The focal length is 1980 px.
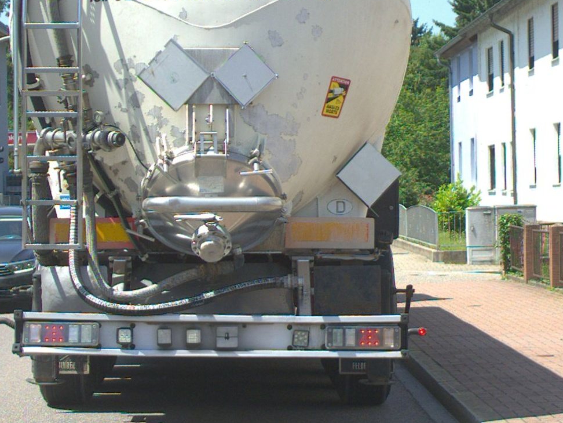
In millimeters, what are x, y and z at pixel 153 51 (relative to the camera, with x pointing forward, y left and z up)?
(11584, 744, 926)

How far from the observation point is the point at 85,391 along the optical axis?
13828 mm

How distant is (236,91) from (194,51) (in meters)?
0.34

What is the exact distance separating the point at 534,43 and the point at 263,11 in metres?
39.6

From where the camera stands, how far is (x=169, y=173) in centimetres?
1159

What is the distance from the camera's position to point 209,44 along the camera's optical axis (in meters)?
11.5

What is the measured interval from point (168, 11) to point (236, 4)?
1.29 ft

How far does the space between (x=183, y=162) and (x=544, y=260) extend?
57.5ft

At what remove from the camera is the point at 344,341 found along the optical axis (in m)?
11.5

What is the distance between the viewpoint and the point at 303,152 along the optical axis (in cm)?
1170

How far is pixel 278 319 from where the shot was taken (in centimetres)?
1200

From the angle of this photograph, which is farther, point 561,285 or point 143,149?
point 561,285

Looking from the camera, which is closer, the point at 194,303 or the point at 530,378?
the point at 194,303

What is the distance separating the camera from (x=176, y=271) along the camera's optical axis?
14386 millimetres

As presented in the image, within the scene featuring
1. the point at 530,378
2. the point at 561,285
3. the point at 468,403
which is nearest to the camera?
the point at 468,403

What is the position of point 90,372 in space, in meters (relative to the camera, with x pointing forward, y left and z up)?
(13.66, 1.32, -1.10)

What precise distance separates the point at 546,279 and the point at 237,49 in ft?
57.4

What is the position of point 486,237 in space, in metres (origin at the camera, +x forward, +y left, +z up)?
(42.04, -4.35, -0.55)

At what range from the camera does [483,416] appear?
1286 centimetres

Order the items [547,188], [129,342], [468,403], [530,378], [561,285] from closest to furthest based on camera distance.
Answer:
[129,342]
[468,403]
[530,378]
[561,285]
[547,188]

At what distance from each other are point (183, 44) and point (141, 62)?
0.29 metres

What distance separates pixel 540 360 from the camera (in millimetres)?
16746

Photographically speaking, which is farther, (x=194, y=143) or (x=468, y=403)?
(x=468, y=403)
